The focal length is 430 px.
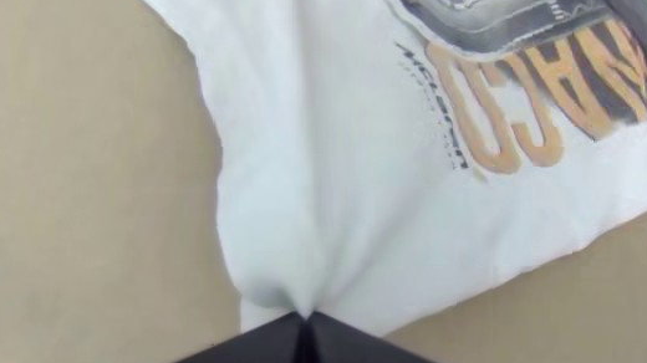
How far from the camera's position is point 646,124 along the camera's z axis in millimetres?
312

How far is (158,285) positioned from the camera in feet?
0.819

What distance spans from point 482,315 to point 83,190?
0.286 m

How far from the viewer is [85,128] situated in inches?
10.00

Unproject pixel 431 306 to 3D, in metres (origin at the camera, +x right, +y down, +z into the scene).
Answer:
(0.072, 0.081, 0.269)

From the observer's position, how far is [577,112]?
306mm

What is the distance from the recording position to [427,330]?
27.4cm

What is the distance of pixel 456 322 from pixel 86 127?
286 millimetres

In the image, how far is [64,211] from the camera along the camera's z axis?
0.245 meters

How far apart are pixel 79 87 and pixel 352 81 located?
0.186 m

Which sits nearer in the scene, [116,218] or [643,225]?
[116,218]

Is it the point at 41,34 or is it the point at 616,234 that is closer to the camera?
the point at 41,34

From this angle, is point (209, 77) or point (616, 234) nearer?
point (209, 77)

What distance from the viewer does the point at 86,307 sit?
239 millimetres

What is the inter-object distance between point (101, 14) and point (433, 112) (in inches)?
9.68

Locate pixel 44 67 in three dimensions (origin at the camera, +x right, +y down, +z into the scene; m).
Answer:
(-0.198, -0.086, 0.254)

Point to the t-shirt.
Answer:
(358, 154)

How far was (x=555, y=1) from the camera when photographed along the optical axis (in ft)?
1.029
